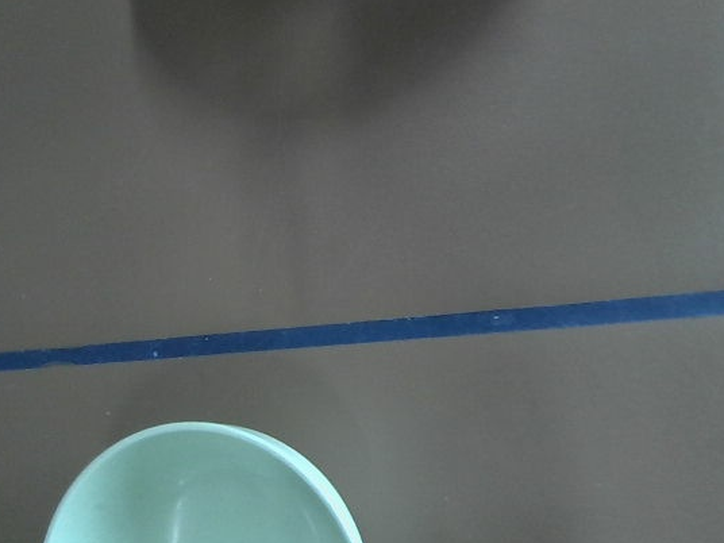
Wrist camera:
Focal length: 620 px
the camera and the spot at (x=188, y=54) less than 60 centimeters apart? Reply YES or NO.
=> YES
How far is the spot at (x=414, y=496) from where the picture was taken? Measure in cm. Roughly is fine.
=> The depth is 28 centimeters.
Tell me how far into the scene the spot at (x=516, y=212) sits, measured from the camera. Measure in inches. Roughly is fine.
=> Roughly 11 inches from the viewpoint.
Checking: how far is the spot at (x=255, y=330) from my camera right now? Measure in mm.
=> Depth: 302 millimeters.
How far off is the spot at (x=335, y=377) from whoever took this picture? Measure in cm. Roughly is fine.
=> 29 centimeters.
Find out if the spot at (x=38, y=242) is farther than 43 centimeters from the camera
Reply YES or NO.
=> NO
